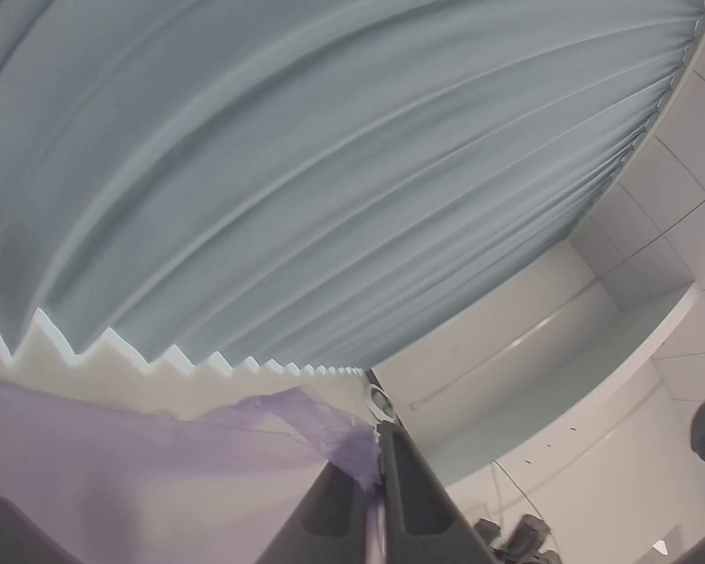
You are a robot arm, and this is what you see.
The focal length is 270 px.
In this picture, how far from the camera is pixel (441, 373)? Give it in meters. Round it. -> In camera coordinates, pixel (441, 373) has a depth of 2.51 meters.
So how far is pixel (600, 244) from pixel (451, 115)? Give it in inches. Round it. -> distance from pixel (600, 244) to pixel (451, 115) is roughly 97 inches
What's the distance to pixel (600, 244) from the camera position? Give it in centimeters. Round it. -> Relative to the camera, pixel (600, 244) sits at a depth of 191 centimeters.
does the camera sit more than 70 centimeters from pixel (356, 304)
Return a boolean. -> True
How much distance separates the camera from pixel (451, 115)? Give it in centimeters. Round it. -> In camera coordinates, pixel (451, 115) has a depth of 53 centimeters.
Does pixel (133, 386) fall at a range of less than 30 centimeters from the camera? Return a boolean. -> False
